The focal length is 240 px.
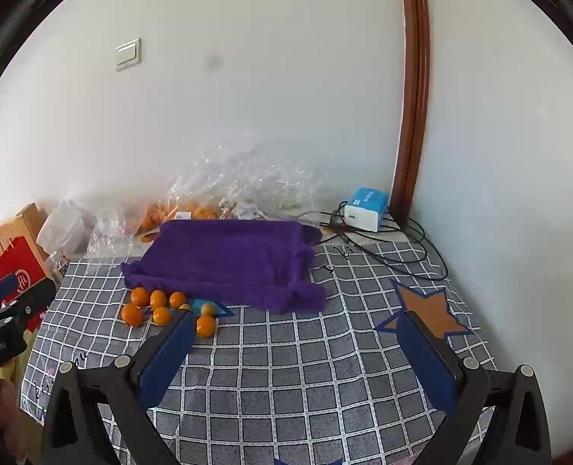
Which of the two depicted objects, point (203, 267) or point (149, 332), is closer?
point (149, 332)

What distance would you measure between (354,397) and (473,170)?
49.2cm

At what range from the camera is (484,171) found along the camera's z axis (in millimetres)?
344

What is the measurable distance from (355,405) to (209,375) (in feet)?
0.667

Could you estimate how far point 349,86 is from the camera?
1.756 feet

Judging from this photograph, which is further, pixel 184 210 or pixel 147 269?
pixel 184 210

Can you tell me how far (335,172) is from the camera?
66.7cm

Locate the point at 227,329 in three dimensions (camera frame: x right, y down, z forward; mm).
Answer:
(-96, 154, 345)

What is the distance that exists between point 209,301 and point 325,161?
18.98 inches

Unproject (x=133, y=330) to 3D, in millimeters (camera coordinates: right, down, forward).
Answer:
(-274, 168, 325)

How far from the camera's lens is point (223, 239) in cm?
53.9

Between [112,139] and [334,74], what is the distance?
67.7 centimetres

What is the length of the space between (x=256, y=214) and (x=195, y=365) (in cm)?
37.8

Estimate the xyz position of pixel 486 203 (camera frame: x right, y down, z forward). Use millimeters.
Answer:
(405, -65, 347)

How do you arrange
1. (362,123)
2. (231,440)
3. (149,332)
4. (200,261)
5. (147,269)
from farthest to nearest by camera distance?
(362,123) > (200,261) > (147,269) > (149,332) > (231,440)

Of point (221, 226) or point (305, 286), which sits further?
point (221, 226)

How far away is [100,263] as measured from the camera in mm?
452

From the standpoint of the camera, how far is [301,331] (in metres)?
0.340

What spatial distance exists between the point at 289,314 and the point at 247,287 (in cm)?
8.2

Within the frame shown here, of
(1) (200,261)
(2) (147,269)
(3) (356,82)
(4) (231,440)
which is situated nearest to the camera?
(4) (231,440)

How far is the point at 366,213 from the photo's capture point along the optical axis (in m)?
0.550

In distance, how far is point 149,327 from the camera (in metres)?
0.334

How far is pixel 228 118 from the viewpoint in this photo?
566 millimetres
